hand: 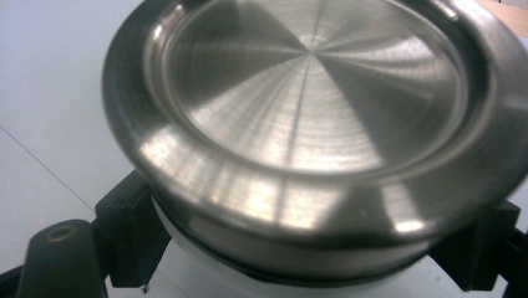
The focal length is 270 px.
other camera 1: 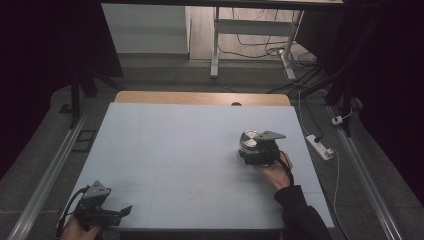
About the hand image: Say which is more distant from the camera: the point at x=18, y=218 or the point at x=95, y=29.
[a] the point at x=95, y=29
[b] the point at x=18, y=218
a
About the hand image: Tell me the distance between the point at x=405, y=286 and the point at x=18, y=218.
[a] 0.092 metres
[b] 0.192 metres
b
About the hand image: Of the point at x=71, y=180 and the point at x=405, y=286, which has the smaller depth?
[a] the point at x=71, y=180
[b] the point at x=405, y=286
b
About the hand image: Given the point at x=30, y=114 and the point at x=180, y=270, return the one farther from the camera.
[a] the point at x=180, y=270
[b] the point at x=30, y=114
b
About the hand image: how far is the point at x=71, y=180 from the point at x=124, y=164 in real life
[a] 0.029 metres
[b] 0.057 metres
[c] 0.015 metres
a
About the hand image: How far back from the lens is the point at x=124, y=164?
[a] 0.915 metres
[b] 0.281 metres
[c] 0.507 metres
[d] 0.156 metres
d
